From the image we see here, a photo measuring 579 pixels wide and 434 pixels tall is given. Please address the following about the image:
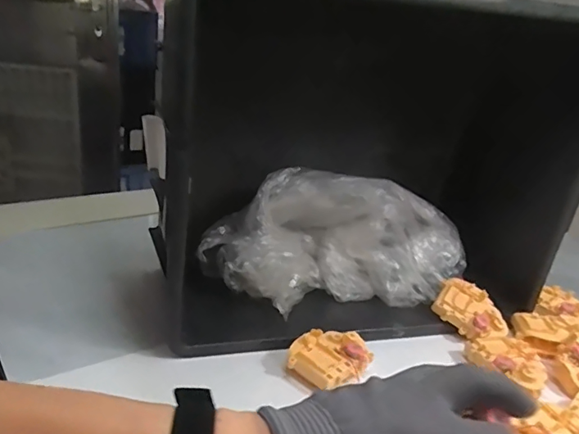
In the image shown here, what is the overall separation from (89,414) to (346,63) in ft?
1.987

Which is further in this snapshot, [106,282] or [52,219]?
[52,219]

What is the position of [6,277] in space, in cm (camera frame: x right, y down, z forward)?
(-40.2, 8.5, 66.3)

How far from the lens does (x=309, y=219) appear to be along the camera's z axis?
713 mm

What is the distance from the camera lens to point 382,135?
0.808m

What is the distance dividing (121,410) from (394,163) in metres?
0.673

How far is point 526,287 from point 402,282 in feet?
0.562

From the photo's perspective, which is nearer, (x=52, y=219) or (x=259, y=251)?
(x=259, y=251)

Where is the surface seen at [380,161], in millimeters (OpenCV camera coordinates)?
(141, -85, 827)

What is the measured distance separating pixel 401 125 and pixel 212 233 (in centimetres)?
34.9

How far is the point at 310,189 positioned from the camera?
0.687 metres

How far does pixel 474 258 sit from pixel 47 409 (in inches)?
26.29

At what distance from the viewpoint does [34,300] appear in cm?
63.6

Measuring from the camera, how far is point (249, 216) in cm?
66.7

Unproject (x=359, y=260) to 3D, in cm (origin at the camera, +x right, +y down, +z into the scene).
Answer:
(10.0, 6.5, 73.8)

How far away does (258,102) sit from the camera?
2.183ft

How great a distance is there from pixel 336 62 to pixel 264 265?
0.980 feet

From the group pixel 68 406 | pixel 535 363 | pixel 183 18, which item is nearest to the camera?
pixel 68 406

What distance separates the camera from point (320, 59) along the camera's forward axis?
2.290 feet

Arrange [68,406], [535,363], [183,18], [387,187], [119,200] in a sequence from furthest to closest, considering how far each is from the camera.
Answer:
[119,200] → [387,187] → [535,363] → [183,18] → [68,406]

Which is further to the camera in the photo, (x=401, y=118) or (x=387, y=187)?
(x=401, y=118)

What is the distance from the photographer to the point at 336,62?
715 millimetres

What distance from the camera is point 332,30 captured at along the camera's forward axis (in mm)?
680
